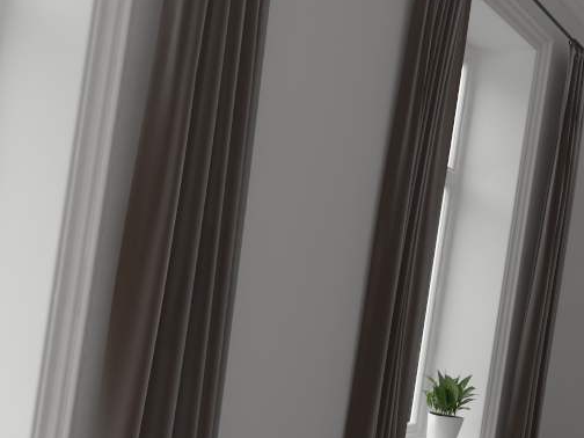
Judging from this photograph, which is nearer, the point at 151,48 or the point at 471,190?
the point at 151,48

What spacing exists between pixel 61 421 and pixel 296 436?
3.77ft

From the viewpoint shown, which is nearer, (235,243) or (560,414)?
(235,243)

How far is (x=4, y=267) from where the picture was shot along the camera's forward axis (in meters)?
2.35

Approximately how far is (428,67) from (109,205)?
169cm

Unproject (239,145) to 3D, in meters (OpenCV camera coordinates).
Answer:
(-0.13, -0.18, 2.55)

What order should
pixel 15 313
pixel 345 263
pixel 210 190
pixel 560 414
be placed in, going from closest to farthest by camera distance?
pixel 15 313
pixel 210 190
pixel 345 263
pixel 560 414

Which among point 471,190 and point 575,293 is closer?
point 471,190

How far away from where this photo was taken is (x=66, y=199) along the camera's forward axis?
2.29 m

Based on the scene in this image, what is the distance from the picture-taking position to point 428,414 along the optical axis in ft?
16.8

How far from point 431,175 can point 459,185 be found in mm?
1405

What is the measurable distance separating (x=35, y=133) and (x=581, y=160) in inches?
159

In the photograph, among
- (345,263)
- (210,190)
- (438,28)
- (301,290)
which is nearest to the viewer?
(210,190)

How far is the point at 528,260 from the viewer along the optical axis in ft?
17.2

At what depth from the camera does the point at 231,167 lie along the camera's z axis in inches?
100

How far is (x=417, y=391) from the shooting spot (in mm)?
5092

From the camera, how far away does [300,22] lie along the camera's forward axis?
3060 millimetres

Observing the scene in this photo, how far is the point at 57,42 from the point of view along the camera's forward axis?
7.72ft

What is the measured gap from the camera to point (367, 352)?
11.8 feet

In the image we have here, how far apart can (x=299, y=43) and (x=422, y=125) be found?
826mm

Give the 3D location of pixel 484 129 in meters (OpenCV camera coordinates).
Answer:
(0.94, -0.44, 5.18)

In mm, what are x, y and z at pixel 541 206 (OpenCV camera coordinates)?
(1255, -56, 5334)

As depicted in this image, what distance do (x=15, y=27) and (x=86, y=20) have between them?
8.6 inches
